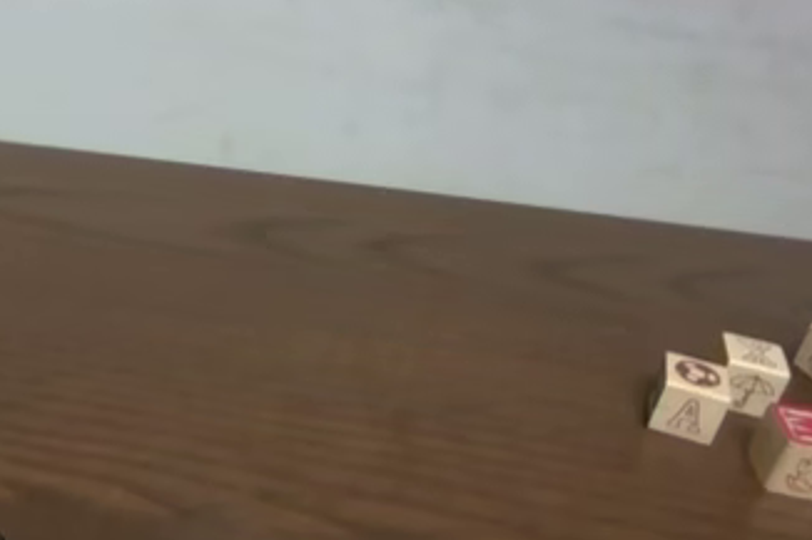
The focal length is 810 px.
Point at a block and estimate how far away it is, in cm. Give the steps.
Location: (803, 451)
Opposite edges: (794, 496), (811, 408)
Span in pixels = √((811 - 794)² + (496 - 408)²) = 90 px
True span ≈ 4.1 cm
Depth = focal length · true span / span in pixels = 810 · 4.1 / 90 = 36.9 cm
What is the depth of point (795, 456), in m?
0.358
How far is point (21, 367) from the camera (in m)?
0.386
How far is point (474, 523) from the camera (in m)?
0.331
